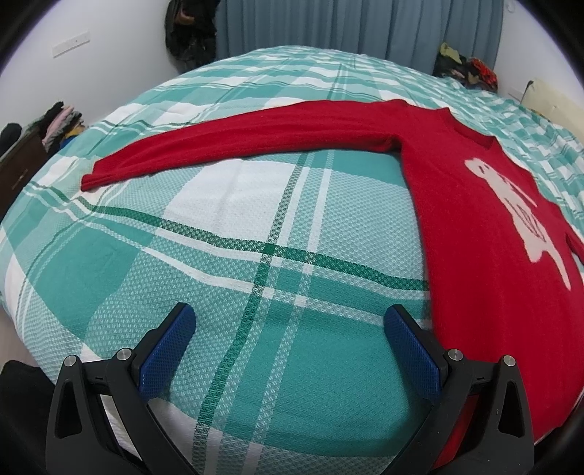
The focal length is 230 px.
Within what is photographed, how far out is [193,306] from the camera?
0.094 meters

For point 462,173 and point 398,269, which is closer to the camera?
point 398,269

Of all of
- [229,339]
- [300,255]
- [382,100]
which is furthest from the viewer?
[382,100]

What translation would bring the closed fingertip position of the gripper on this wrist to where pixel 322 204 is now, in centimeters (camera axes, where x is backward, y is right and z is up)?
(-0.2, 2.0, 5.7)

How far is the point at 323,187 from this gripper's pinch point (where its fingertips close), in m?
0.075

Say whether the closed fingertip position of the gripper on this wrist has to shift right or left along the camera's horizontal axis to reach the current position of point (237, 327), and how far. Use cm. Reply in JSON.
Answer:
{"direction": "left", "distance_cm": 2.2}

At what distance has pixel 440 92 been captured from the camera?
583 millimetres

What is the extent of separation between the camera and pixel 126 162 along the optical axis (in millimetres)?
180

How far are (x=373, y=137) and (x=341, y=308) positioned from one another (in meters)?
0.158

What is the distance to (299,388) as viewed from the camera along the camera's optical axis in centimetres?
7.3

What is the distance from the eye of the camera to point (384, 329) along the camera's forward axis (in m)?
0.092

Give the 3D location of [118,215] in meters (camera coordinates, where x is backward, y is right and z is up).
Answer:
(-0.130, -0.126, 0.020)

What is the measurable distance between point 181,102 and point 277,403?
1.355 ft

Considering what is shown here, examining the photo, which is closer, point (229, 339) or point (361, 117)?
point (229, 339)

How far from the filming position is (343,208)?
0.425ft

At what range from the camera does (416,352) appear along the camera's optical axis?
6.8 cm

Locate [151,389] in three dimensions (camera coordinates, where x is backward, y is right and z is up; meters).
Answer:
(-0.054, -0.047, -0.050)

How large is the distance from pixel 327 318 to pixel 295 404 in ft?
0.127

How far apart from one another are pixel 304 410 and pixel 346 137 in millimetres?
194

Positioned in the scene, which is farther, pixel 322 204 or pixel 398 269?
pixel 322 204

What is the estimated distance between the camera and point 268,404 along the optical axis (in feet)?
0.224

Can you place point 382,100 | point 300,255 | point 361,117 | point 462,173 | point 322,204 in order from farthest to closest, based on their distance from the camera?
point 382,100, point 361,117, point 462,173, point 322,204, point 300,255

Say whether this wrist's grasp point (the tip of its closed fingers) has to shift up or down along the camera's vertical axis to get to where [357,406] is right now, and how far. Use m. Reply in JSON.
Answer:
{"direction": "down", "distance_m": 0.029}

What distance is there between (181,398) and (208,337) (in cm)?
3.1

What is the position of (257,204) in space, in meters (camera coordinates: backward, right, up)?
(-0.132, -0.018, 0.022)

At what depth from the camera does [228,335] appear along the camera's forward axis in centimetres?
8.8

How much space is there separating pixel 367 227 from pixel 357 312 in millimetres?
50
